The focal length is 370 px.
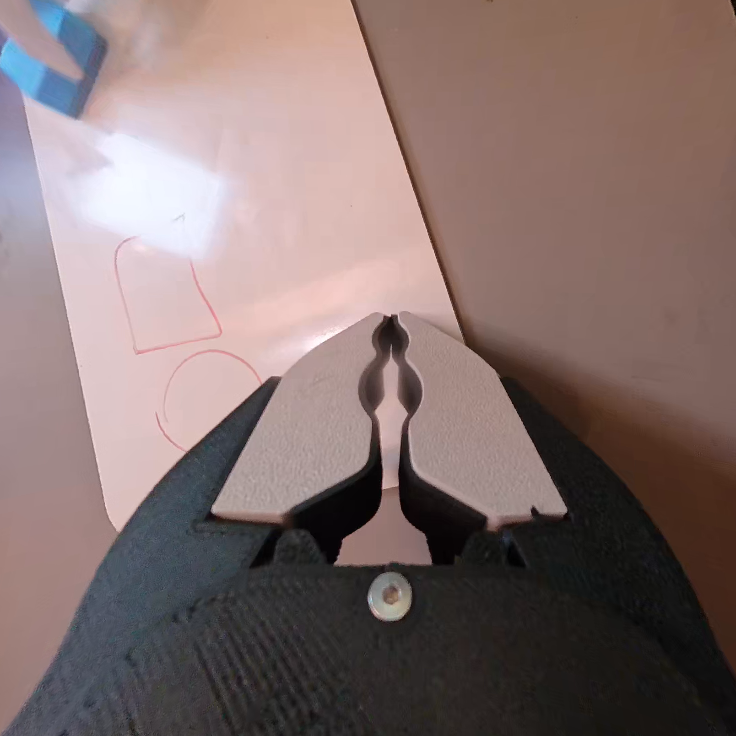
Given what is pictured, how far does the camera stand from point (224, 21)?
176mm

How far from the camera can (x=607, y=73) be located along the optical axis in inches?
4.30

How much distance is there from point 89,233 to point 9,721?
350 millimetres

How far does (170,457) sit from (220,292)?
0.10m

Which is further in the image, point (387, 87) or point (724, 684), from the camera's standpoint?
point (387, 87)

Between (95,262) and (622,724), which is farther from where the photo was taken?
(95,262)

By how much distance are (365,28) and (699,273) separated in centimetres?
15.8

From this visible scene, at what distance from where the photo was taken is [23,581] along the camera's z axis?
284 mm

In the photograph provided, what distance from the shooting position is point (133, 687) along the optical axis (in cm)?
4.7

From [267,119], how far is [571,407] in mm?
181

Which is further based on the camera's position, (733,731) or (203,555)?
(203,555)

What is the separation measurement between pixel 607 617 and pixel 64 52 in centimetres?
30.9

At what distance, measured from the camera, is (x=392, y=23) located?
0.14 m

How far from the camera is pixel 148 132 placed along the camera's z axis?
0.20m

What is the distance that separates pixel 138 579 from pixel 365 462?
0.04 m

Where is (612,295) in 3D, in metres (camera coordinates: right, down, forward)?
(0.081, -0.024, 0.115)

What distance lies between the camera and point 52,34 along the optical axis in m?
0.18

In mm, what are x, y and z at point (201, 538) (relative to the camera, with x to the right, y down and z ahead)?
(-27, 27, 64)

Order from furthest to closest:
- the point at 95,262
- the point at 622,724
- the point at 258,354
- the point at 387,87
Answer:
the point at 95,262, the point at 258,354, the point at 387,87, the point at 622,724

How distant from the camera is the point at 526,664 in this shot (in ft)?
0.15

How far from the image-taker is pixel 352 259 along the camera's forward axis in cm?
15.5

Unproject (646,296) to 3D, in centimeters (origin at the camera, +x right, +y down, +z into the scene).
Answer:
(8.9, -2.3, 11.0)

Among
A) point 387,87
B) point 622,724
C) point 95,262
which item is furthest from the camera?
point 95,262
